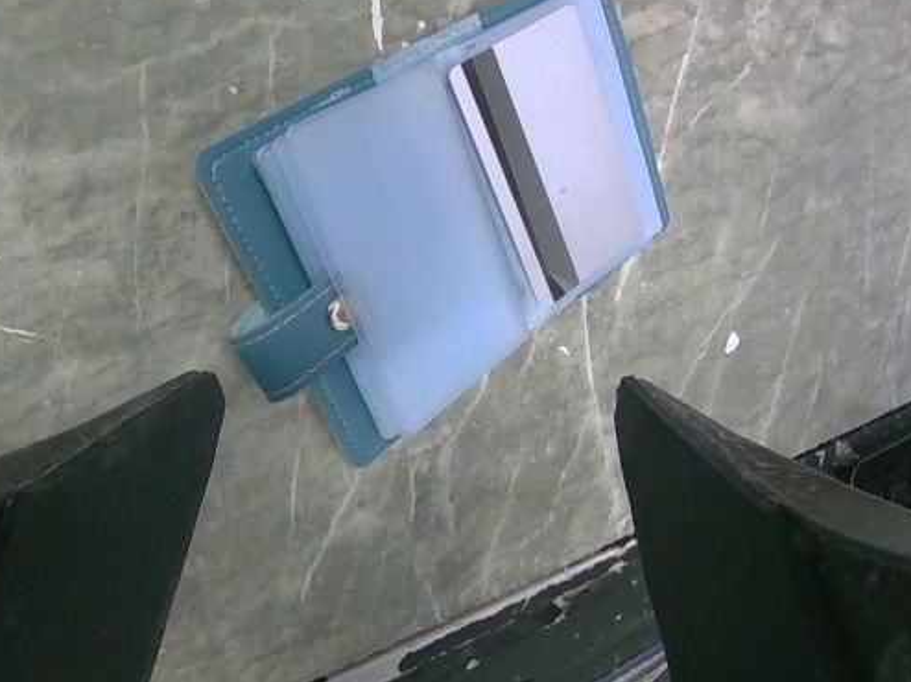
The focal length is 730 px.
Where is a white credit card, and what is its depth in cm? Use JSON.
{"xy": [530, 98], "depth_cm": 22.8}
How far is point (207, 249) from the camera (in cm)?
19.1
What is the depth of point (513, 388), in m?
0.258
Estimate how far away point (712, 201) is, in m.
0.302
